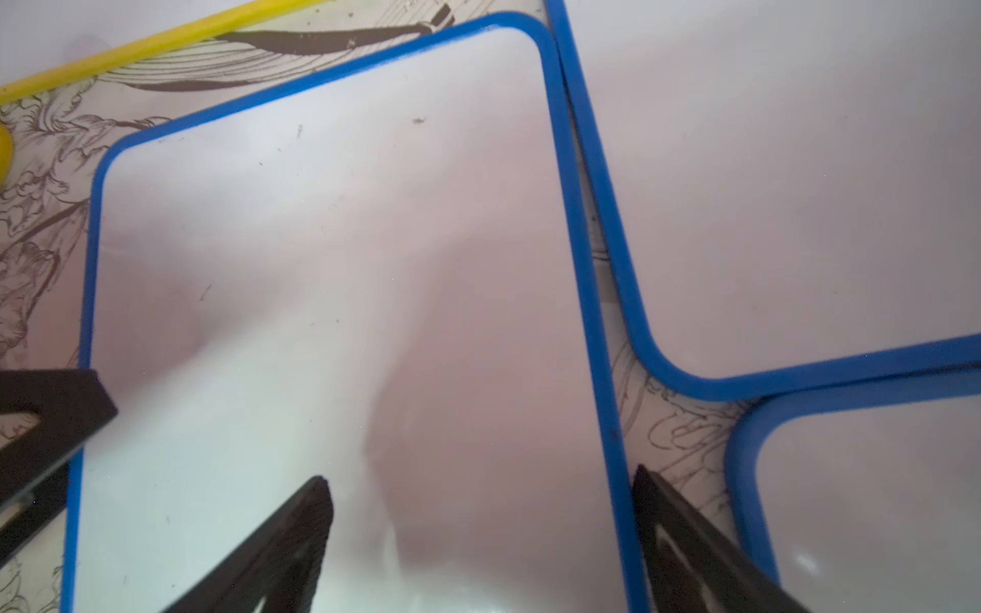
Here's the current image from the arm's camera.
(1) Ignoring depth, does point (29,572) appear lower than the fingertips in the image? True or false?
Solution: True.
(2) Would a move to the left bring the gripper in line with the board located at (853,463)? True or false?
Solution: false
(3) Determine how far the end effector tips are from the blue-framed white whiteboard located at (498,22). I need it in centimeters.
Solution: 15.2cm in a straight line.
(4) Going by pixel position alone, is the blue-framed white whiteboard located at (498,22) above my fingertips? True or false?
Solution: True.
